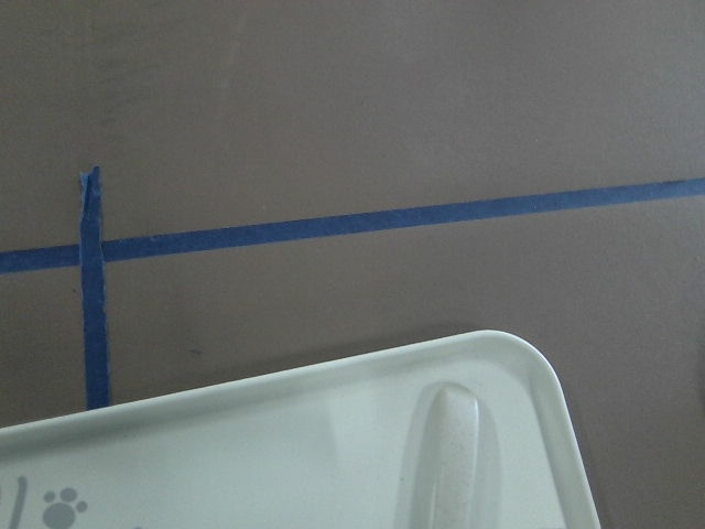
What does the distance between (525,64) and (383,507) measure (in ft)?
0.797

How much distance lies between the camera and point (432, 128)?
0.269 metres

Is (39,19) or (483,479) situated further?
(39,19)

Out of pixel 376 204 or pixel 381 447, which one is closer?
pixel 381 447

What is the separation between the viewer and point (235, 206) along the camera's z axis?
0.242 meters

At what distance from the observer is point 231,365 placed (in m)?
0.224

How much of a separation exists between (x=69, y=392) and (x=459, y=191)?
20.1 centimetres

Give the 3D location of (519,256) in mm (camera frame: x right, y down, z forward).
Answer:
(84, -6, 259)

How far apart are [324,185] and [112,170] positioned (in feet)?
0.323

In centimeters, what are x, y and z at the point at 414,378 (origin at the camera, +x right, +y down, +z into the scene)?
(2.8, 5.1, 23.3)

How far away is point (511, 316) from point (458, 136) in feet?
0.321

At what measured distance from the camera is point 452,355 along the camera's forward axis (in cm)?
23.6

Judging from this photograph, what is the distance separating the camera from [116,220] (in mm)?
232

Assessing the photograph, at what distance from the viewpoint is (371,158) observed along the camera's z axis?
0.260m

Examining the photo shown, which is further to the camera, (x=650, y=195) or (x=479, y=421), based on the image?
(x=650, y=195)

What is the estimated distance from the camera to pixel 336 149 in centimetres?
25.8

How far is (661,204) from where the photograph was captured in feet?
0.917

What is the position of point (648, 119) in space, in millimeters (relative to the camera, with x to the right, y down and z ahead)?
(169, -85, 293)

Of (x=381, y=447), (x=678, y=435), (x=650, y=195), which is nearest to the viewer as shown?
(x=381, y=447)

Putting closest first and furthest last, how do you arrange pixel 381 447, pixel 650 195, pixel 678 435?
1. pixel 381 447
2. pixel 678 435
3. pixel 650 195

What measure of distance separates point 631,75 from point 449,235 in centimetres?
15.6

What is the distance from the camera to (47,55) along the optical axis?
0.247 m

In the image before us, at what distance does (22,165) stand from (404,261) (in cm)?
18.1
